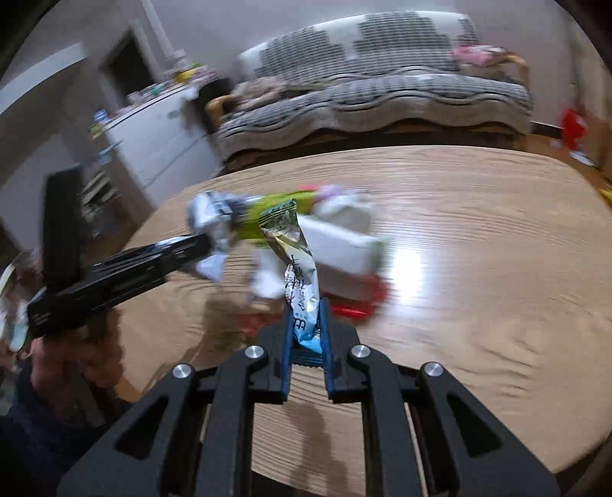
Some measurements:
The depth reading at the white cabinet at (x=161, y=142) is 121 cm.
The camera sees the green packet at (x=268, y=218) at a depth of 14 cm.
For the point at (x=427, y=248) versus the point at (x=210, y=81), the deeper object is the point at (x=210, y=81).
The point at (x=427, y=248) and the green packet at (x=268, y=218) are 19 cm apart.
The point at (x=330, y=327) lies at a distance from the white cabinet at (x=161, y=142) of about 166 cm.
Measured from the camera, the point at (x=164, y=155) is 125 cm away.
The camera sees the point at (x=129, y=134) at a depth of 97 cm.
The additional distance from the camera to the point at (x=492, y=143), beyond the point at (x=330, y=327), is 63 cm.
